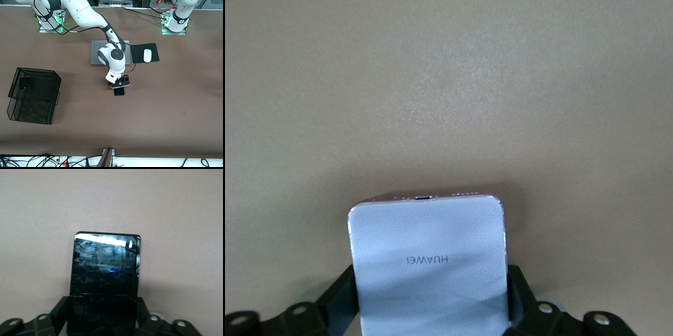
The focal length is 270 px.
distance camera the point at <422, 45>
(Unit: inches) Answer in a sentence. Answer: The point at <422, 45> sits about 5.2 in away.
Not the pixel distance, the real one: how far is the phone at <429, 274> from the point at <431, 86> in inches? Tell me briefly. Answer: Roughly 3.5 in in a straight line.
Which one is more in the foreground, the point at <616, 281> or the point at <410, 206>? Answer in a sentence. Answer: That's the point at <410, 206>.
